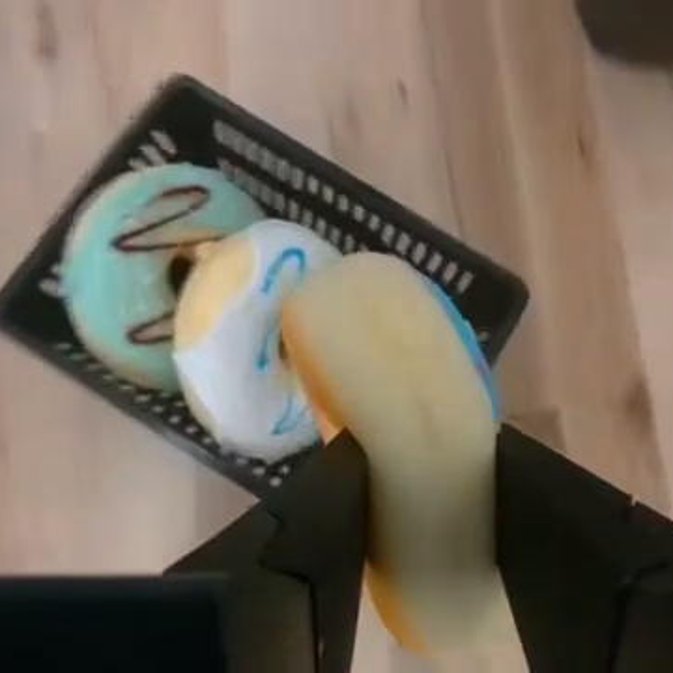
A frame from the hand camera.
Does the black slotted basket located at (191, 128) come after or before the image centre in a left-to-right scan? before
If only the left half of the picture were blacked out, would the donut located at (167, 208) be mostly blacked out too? yes
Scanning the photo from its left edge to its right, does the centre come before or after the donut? after
